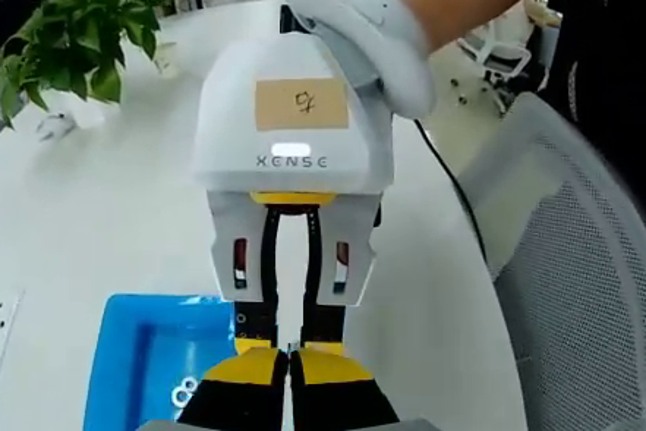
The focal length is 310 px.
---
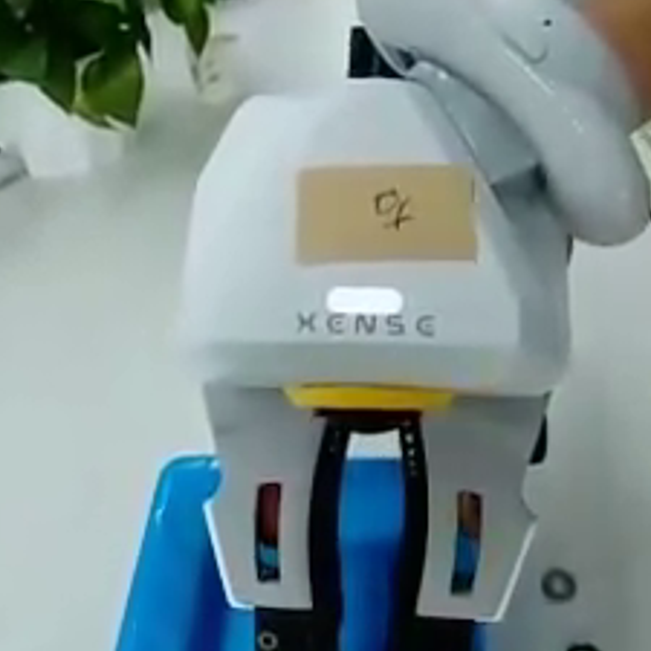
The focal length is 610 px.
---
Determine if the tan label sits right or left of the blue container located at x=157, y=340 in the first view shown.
right
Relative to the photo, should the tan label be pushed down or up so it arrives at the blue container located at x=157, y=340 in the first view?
down
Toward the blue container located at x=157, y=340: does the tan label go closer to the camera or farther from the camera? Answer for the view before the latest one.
farther
